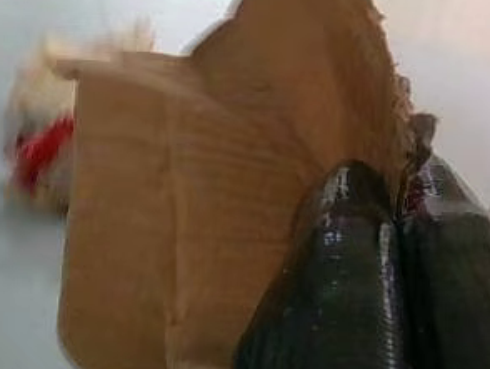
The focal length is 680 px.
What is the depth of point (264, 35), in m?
0.142
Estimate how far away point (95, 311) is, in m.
0.123
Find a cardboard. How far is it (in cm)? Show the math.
Position in the image: (202, 146)
Edges: (62, 296), (372, 7)
Size in pixels = sqrt((372 - 62)**2 + (296 - 7)**2) = 424 px
Physical size ~ 7.8 cm
Depth = focal length * physical size / size in pixels = 680 * 7.8 / 424 = 12.5 cm
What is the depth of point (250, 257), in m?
0.121
